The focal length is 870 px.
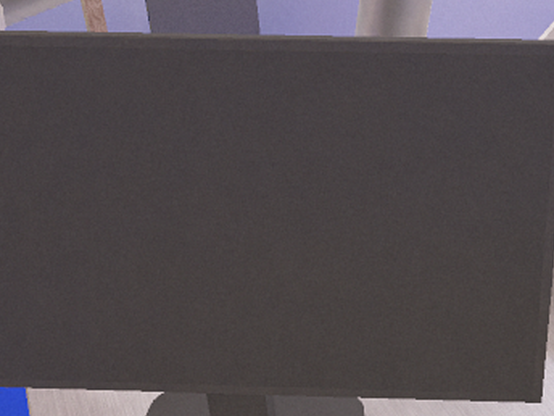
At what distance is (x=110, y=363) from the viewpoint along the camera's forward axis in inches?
32.47

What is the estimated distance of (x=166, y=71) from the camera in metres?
0.649

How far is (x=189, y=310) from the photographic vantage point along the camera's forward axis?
0.773m

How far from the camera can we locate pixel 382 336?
75.1cm

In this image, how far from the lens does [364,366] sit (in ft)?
2.540

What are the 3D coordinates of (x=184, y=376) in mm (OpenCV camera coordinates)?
(-80, 150, 818)

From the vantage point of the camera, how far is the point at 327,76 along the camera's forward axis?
0.625 meters

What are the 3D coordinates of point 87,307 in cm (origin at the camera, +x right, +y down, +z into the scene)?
(-15.7, 8.3, 79.1)

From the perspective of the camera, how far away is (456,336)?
736 millimetres

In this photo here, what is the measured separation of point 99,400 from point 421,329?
15.42 inches

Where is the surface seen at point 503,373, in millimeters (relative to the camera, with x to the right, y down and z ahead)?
(197, 145, 750)

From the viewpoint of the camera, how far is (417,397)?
2.573ft

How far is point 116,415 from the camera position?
949 millimetres
